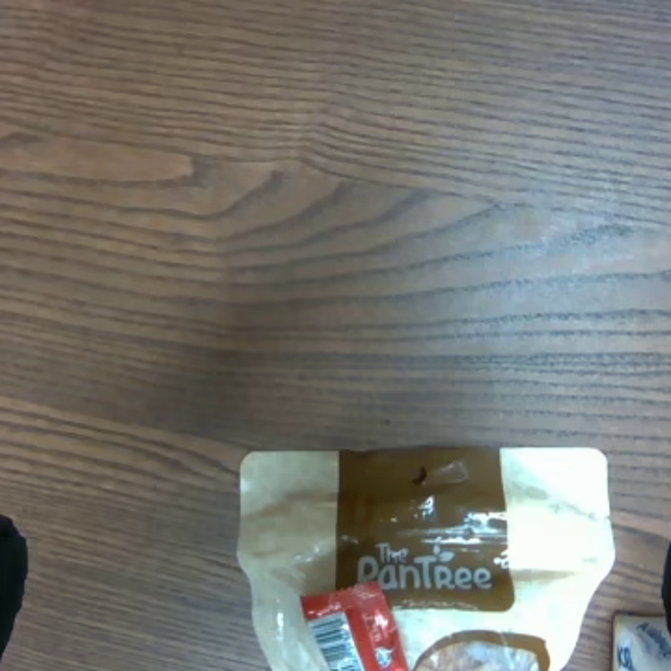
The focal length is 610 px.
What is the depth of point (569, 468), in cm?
25.5
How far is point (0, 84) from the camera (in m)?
0.274
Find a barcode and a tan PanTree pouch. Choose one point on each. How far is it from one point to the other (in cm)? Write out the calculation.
Barcode: at (328, 627), depth: about 23.9 cm
Tan PanTree pouch: at (461, 524), depth: about 24.8 cm
Gap in the image plane: about 6.6 cm
Depth gap = 24.8 - 23.9 = 0.9 cm
Total distance = sqrt(gap in the image plane^2 + depth gap^2) = sqrt(6.6^2 + 0.9^2) = 6.7 cm
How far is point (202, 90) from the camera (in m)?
0.264
